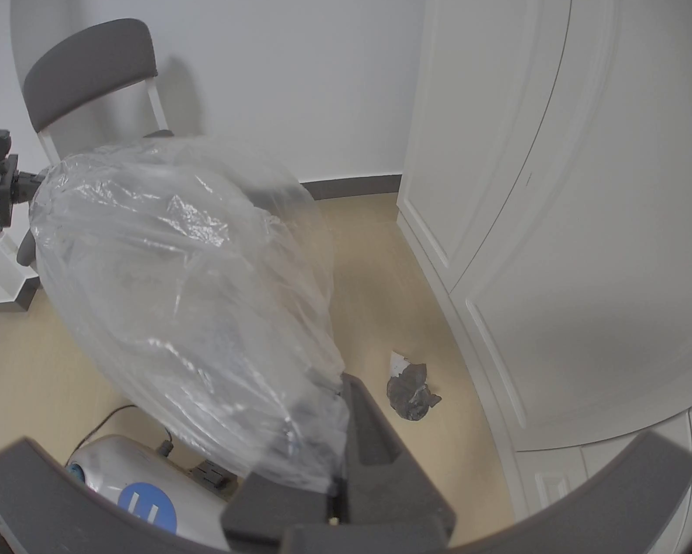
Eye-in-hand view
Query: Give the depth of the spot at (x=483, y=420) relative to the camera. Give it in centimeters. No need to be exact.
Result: 45 centimeters.
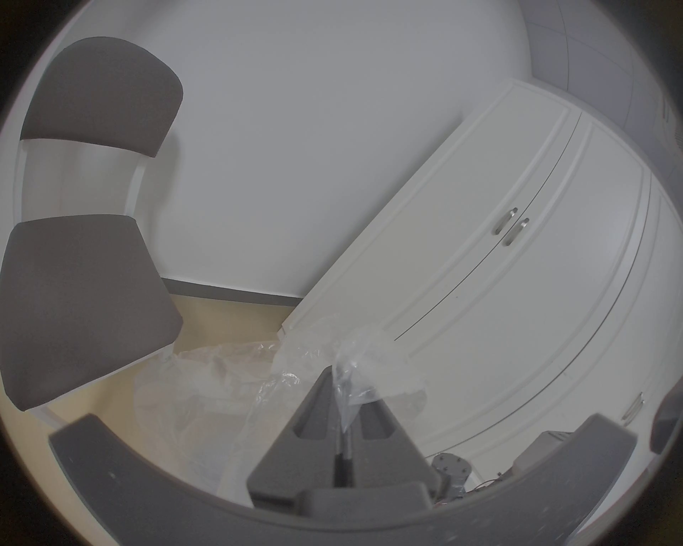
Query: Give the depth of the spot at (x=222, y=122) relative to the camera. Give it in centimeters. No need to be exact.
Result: 38 centimeters.
